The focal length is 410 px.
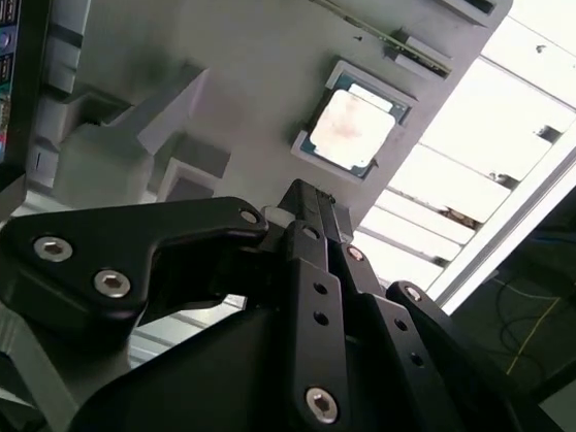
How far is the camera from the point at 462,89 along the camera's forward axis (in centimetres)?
26.3

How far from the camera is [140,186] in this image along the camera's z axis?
0.475ft

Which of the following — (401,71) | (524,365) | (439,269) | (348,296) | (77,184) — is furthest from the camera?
(524,365)

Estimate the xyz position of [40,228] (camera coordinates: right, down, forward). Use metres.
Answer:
(-0.046, 0.002, 0.075)

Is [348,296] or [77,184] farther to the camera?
[77,184]

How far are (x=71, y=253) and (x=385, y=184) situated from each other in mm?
245

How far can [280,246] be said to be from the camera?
0.398 ft

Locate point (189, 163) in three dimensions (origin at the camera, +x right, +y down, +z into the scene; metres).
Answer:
(-0.060, -0.032, 0.247)

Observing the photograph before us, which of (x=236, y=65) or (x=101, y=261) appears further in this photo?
(x=236, y=65)

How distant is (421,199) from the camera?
0.304 metres

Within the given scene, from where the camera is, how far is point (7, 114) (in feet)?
0.830

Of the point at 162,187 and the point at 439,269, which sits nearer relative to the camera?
the point at 162,187

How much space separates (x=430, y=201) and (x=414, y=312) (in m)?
0.207

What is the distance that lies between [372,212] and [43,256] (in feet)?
0.863

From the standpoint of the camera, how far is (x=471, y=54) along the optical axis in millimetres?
245

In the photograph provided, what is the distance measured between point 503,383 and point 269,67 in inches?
8.36

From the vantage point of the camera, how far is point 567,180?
0.955ft

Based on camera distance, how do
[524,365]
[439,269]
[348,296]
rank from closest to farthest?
[348,296] < [439,269] < [524,365]

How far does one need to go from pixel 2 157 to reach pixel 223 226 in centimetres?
24.4

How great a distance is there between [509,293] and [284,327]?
151.4 centimetres

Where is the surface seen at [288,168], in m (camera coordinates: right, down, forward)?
(0.000, -0.033, 0.286)

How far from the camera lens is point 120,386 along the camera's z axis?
6.1 cm

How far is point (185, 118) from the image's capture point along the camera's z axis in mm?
261
